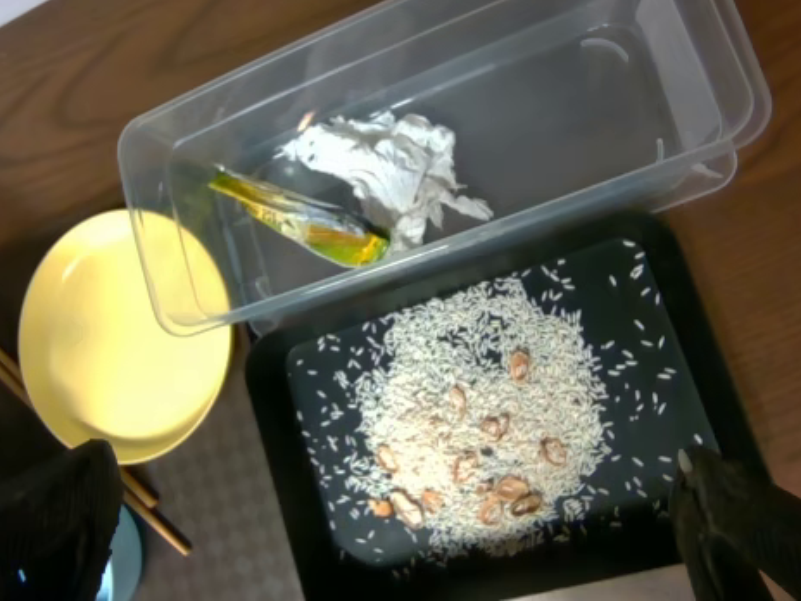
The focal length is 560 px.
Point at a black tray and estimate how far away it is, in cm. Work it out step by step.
Location: (591, 253)
Edge pixels: (277, 487), (724, 367)
Size in pixels = √((724 − 277)² + (487 − 367)²) = 463 px
Real size ≈ 28.6 cm
Depth = focal length × real size / size in pixels = 560 × 28.6 / 463 = 34.6 cm
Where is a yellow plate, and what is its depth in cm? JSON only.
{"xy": [123, 379], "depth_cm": 42.7}
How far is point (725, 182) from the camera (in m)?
0.329
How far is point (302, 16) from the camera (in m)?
0.413
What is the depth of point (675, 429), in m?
0.327
